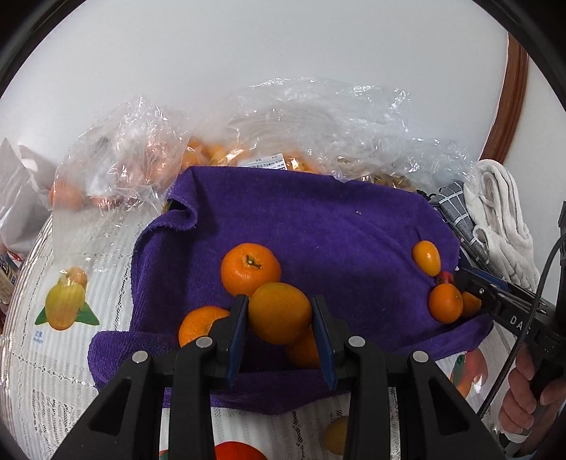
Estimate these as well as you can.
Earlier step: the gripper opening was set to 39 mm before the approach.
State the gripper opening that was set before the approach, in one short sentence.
The gripper opening was set to 39 mm.
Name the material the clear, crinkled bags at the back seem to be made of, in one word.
Plastic
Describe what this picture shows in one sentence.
Dark gripper fingers hold an orange fruit above a purple towel with more orange fruits on it, with clear plastic bags behind and a person's hand at the right.
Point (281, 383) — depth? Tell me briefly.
Roughly 3.6 inches from the viewpoint.
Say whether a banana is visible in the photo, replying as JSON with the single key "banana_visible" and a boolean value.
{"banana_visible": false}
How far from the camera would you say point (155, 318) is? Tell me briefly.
Looks like 4.3 inches.
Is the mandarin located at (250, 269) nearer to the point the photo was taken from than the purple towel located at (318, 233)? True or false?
True.
